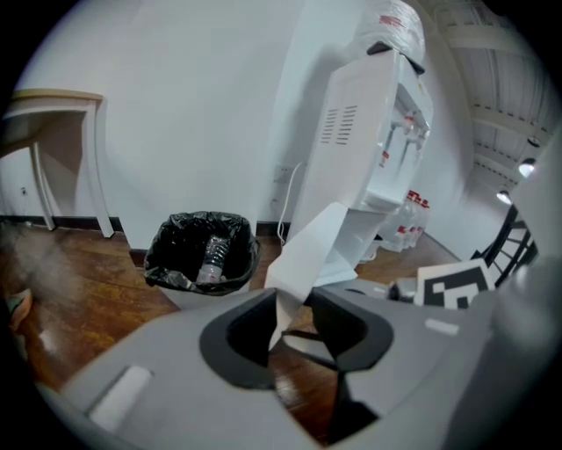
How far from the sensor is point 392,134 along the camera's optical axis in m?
0.250

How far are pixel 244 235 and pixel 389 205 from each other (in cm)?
41.2

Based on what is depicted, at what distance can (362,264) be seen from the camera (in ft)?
2.378

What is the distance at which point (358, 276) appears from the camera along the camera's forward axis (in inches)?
25.00

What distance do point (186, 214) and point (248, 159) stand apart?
220 mm

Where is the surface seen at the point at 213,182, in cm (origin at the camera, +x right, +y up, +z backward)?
(-19.7, 11.0, -33.0)

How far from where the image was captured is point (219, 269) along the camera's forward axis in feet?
1.058

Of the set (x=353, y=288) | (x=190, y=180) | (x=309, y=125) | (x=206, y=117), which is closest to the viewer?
(x=353, y=288)

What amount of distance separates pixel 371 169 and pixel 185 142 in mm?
450

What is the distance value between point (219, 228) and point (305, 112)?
1.953 ft

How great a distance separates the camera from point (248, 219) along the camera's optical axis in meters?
0.417

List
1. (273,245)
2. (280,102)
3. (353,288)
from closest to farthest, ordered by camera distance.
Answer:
(353,288), (280,102), (273,245)

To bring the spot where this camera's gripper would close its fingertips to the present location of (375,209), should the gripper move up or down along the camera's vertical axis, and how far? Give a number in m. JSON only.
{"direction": "up", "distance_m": 0.089}

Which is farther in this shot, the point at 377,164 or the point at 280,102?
the point at 280,102

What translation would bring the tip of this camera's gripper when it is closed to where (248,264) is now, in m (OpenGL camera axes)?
(-0.079, -0.029, -0.138)

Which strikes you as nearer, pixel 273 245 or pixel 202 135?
pixel 202 135

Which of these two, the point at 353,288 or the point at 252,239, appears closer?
the point at 353,288

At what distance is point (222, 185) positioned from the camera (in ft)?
1.125

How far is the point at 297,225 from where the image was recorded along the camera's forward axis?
1.811 feet

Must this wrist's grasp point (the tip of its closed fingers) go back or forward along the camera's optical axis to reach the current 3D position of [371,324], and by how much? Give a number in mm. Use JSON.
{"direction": "back", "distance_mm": 64}

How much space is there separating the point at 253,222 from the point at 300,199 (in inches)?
8.42

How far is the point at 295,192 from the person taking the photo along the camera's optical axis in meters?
0.688

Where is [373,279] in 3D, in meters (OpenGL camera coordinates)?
(0.509, -0.327, -0.641)

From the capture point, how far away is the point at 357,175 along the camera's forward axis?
27.7cm

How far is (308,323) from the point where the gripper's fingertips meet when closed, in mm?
421

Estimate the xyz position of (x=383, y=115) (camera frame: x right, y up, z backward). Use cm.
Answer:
(20.7, 22.5, -19.2)

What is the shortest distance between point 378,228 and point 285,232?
1.608ft
